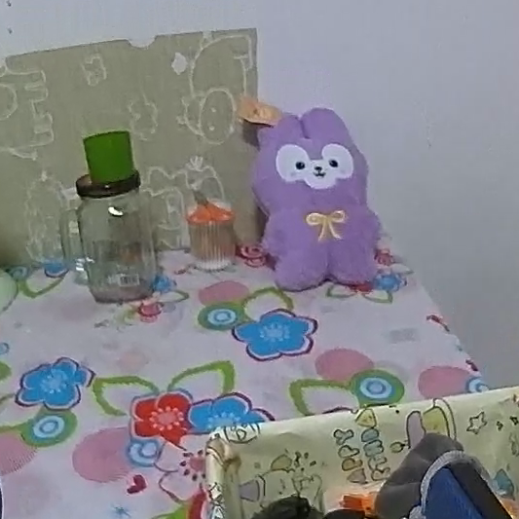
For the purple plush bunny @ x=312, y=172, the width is 12.1 cm.
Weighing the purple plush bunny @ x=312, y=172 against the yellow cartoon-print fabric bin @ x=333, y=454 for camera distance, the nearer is the yellow cartoon-print fabric bin.
